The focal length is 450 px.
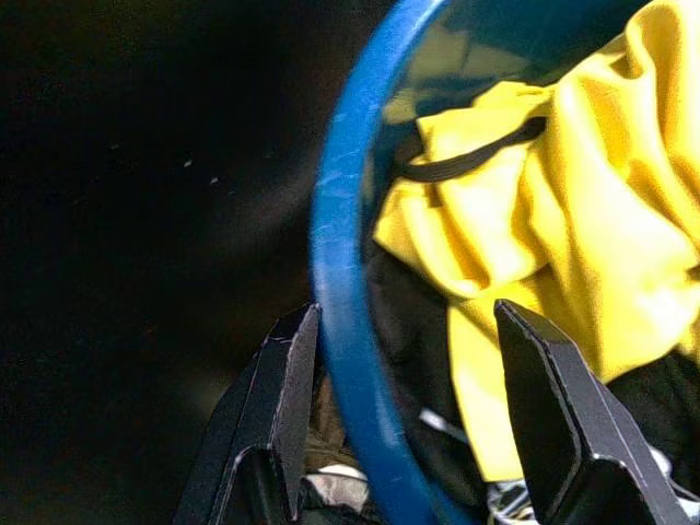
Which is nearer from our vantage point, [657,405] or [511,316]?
[511,316]

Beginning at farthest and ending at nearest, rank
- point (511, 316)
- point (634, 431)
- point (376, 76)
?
point (376, 76) > point (511, 316) > point (634, 431)

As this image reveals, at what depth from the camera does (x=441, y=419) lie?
168 mm

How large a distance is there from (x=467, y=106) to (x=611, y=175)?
0.10m

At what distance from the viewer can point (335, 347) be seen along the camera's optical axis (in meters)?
0.12

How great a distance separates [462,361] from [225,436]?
0.10 metres

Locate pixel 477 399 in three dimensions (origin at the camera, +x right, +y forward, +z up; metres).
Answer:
(0.045, 0.160, -0.050)

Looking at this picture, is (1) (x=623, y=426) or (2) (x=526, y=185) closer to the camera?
(1) (x=623, y=426)

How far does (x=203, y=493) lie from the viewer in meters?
0.06

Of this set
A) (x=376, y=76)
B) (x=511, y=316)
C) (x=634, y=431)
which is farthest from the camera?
(x=376, y=76)

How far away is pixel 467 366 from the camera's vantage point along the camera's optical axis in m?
0.16

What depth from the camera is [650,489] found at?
0.06 meters

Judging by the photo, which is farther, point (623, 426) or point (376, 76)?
point (376, 76)

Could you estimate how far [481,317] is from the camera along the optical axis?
15.3 cm

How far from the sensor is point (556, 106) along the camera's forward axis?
0.521ft

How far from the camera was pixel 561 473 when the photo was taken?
0.238 feet

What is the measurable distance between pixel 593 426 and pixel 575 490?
11 millimetres

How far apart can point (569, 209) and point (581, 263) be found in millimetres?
19

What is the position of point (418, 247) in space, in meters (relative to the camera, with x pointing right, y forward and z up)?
(0.026, 0.172, 0.006)

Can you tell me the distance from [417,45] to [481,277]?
0.09 meters

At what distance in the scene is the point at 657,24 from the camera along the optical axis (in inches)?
6.03

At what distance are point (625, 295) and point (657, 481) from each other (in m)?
0.09

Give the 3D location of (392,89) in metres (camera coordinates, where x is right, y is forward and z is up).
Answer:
(0.013, 0.147, 0.058)
